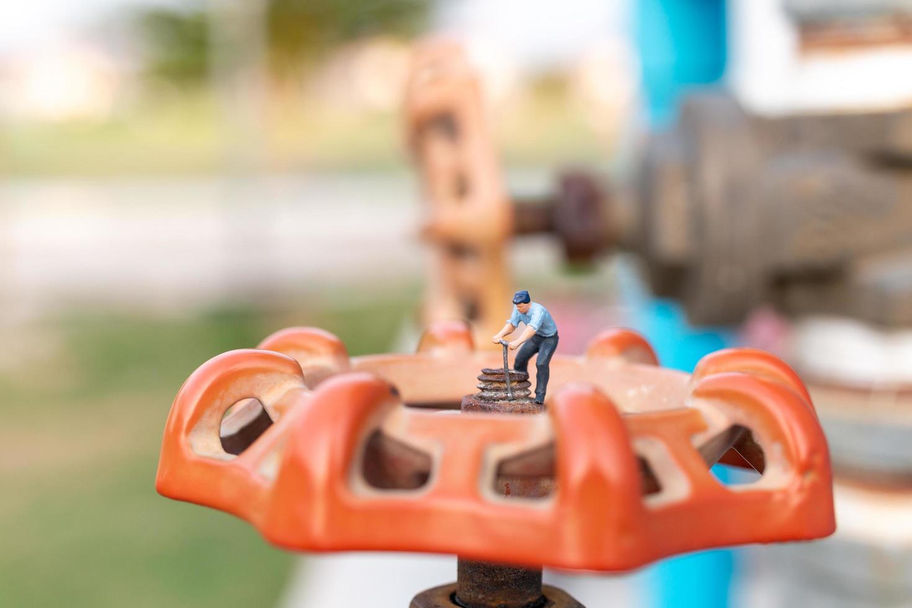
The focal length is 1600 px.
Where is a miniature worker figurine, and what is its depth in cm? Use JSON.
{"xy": [532, 338], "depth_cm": 25.0}
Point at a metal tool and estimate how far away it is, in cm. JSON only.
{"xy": [506, 369], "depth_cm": 24.2}
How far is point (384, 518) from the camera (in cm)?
20.4
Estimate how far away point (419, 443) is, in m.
0.212
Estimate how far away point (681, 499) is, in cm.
20.8
